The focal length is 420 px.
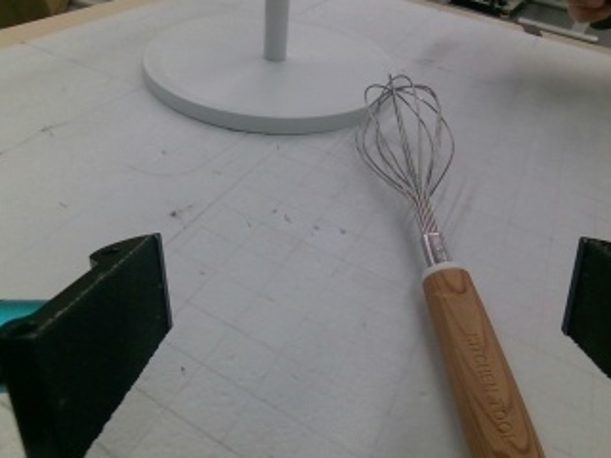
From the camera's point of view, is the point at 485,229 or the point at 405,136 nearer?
the point at 485,229

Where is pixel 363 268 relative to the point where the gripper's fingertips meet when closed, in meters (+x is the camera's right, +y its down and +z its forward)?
(0.014, 0.012, 0.091)

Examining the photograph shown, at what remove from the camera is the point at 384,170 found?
0.874 ft

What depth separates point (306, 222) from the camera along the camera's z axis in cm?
22.4

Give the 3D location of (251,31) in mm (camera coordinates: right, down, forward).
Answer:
(-51, -187, 394)

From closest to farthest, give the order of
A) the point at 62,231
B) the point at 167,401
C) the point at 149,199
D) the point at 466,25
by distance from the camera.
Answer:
the point at 167,401 < the point at 62,231 < the point at 149,199 < the point at 466,25

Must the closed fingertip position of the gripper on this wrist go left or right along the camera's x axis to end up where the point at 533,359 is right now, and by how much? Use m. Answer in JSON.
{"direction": "right", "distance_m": 0.083}

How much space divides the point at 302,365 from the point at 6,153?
0.702 feet

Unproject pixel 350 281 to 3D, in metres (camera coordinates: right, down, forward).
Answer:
(0.022, 0.025, 0.197)

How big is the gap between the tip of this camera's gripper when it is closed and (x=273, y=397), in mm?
73

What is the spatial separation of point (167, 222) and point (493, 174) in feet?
0.69

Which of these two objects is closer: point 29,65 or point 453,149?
point 453,149

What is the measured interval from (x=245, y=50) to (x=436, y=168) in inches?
7.91

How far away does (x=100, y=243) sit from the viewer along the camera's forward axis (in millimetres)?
202

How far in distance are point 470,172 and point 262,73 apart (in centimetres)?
17.8

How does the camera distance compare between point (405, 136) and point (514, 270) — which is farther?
point (405, 136)

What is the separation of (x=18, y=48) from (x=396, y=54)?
337 millimetres

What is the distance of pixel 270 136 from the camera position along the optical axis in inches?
11.16

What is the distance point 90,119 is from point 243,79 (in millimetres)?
111

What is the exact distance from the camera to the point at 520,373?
16.8cm

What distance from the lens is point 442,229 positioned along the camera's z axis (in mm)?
229

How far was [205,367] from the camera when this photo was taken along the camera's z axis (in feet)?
0.53

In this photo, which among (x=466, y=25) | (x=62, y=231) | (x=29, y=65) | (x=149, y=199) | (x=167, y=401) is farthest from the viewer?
(x=466, y=25)

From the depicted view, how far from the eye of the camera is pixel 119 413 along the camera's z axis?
0.15 meters

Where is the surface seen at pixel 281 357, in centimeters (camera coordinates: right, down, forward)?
(-0.9, 5.1, 16.6)

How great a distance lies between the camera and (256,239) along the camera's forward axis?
0.21 meters

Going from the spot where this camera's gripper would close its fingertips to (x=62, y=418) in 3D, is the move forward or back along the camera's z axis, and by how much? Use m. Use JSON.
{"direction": "back", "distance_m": 0.052}
